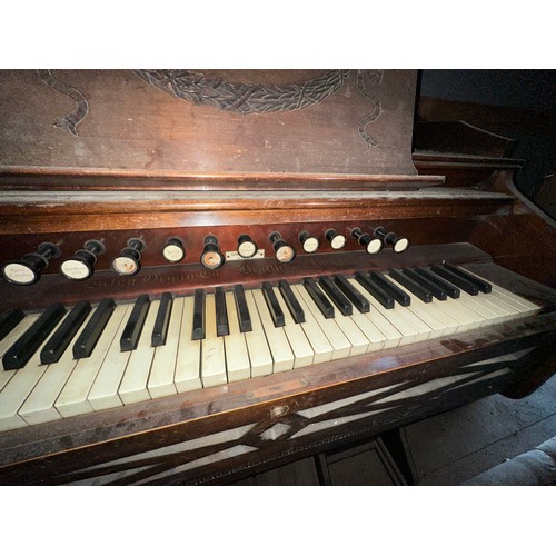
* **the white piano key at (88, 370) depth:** 0.227 m
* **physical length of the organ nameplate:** 0.040 m
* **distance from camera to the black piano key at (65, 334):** 0.245 m
